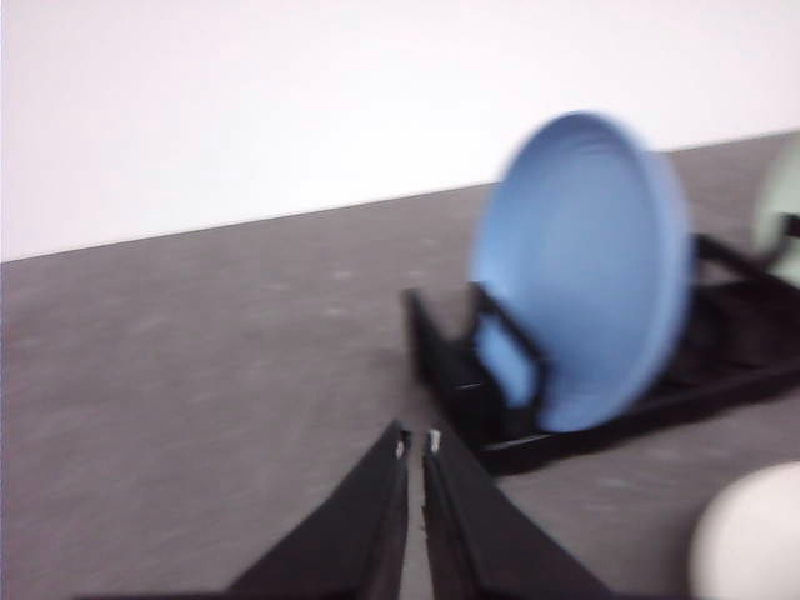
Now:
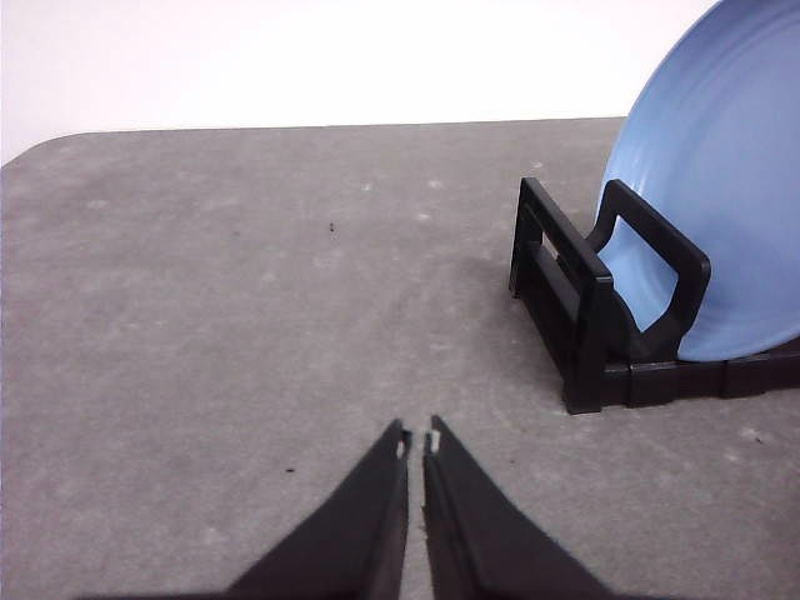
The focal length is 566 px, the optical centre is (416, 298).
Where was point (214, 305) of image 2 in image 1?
[155, 435]
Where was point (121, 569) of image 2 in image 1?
out of view
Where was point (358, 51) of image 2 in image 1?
[257, 156]
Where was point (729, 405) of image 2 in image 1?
[589, 460]
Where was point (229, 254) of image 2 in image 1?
[162, 378]
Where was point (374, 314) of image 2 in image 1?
[300, 420]
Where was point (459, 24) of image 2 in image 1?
[345, 122]
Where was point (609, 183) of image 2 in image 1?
[473, 284]
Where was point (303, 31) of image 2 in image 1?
[203, 145]
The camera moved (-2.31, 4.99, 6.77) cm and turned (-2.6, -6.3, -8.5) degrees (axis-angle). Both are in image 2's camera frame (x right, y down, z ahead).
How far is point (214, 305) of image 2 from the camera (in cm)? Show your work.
In image 1: (155, 435)
Lens distortion: small
Corrected for the turn = (155, 435) rotated by (2.6, 6.3, 8.5) degrees = (214, 369)
Parallax in y = 369 - 305 = 64 px
Pixels from centre = 369 - 298 = 71 px
Depth = (focal length · move down - pixels from centre · move ahead) / parallax = (566 · 4.99 - 71 · 6.77) / 64 = (2824.34 - 480.67) / 64 = 2343.67 / 64 = 36.6 cm
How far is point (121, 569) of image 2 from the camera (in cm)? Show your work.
In image 1: out of view, so can't triangulate
Estimated depth ≈ 21.7 cm
